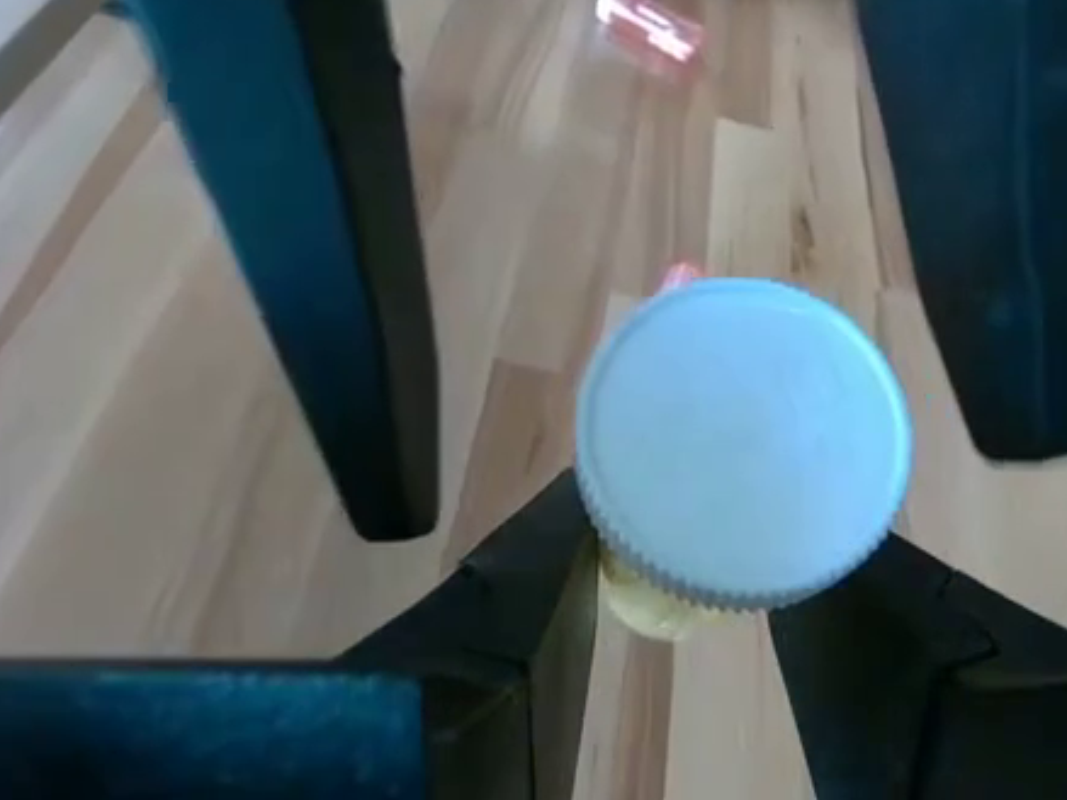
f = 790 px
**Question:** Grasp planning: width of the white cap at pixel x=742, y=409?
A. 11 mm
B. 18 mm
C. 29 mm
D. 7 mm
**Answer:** C. 29 mm

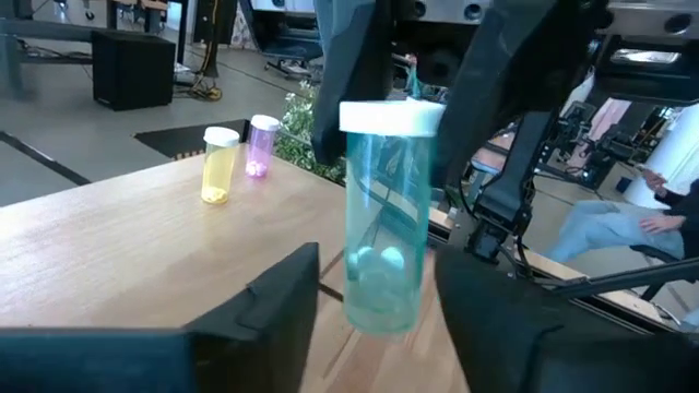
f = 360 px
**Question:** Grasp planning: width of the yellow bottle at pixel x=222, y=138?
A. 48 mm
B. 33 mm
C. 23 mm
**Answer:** C. 23 mm

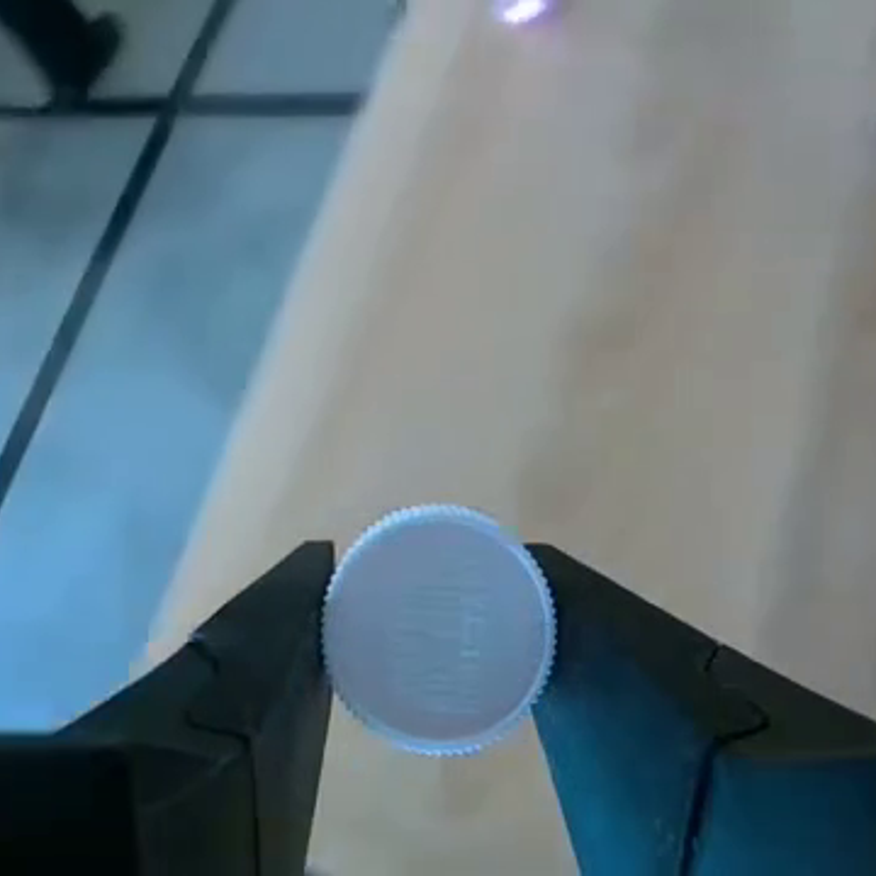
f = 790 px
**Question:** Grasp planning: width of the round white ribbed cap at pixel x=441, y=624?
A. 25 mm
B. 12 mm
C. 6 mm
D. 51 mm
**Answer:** A. 25 mm

